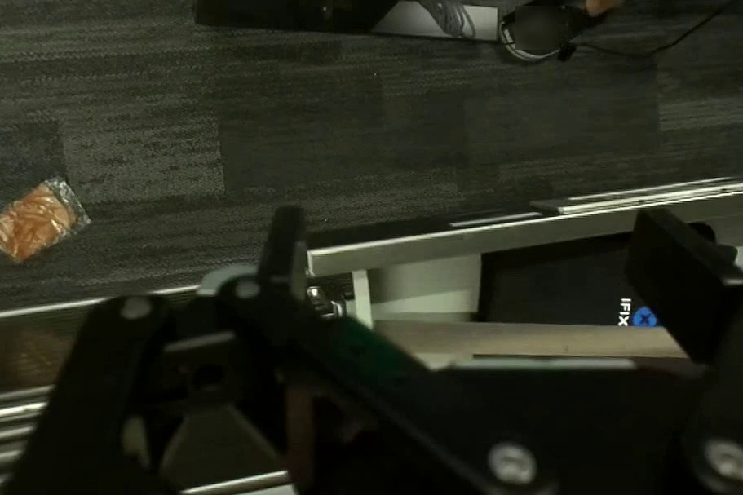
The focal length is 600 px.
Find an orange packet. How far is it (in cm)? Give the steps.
Pixel: (32, 222)
Edges: (21, 197), (51, 246)
Span in the image = sqrt((51 - 21)^2 + (246 - 197)^2) = 57 px
Real span ≈ 12.1 cm
Distance from the camera = focal length * real span / span in the image = 600 * 12.1 / 57 = 127.4 cm
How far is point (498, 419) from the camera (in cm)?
7.3
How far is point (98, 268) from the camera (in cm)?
128.9
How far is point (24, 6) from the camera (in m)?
1.249
